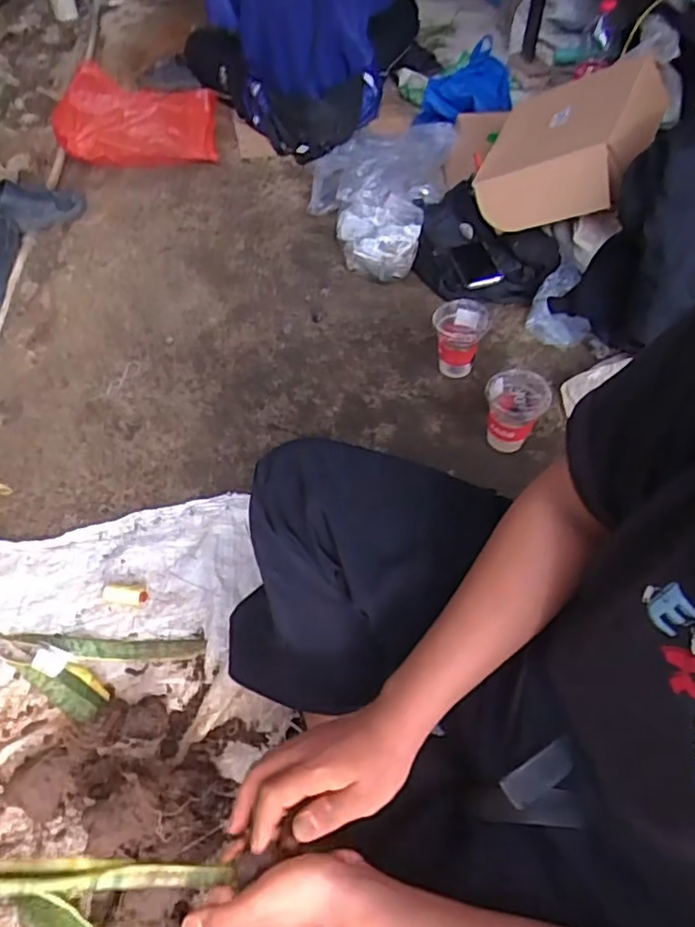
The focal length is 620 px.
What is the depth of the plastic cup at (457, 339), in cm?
107.4
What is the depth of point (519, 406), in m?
0.917
